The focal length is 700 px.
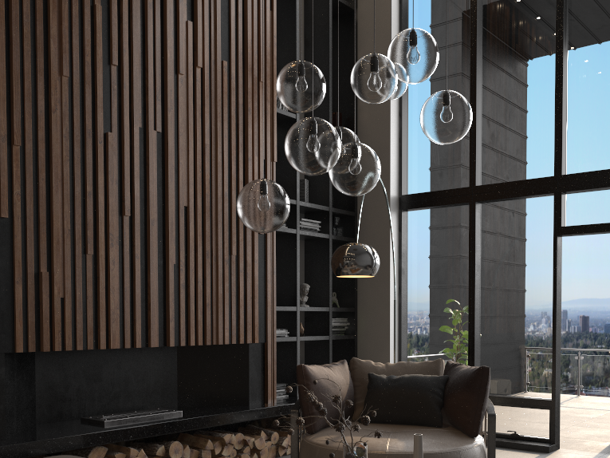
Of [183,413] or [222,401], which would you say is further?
[222,401]

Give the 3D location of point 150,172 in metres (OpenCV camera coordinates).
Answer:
(-1.14, -0.40, 5.35)

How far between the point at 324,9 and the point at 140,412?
4.48 metres

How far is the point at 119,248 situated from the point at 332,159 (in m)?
2.61

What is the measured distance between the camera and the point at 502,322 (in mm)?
6673

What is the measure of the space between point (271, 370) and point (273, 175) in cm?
174

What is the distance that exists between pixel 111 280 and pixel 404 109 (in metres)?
3.92

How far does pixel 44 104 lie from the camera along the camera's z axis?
15.7 ft

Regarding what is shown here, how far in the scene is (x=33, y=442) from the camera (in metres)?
4.26

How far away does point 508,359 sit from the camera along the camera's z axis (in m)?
6.59

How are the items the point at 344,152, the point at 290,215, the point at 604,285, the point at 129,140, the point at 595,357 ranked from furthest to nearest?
the point at 604,285, the point at 595,357, the point at 290,215, the point at 129,140, the point at 344,152

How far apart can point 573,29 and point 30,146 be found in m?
4.77

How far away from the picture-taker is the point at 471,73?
709 cm

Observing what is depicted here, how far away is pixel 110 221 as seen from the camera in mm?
5050

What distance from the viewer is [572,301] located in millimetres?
23212

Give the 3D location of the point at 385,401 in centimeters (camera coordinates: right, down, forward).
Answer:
(61, 130, 516)

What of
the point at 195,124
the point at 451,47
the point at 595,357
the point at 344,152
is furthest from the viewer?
the point at 595,357

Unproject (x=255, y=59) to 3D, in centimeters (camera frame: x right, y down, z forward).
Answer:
(-42, -143, 634)

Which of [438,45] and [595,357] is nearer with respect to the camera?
[438,45]

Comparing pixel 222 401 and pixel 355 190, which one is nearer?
pixel 355 190

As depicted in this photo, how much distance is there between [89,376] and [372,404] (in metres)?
2.17

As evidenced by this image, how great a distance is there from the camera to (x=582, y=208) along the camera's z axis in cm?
631

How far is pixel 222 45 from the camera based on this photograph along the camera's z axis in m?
6.09
